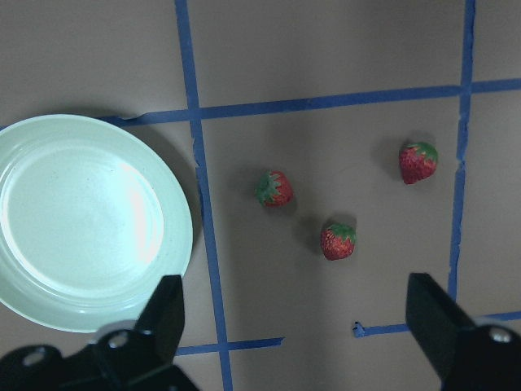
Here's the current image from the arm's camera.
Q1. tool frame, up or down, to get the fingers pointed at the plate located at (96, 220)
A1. It's down.

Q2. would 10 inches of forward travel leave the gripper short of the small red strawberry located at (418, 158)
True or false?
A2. False

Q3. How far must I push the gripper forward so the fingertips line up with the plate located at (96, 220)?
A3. About 17.6 centimetres, forward only.

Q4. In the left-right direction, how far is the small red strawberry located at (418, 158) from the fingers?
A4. It comes to 11.3 centimetres right.

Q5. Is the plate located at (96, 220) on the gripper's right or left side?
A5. Going by the photo, left.

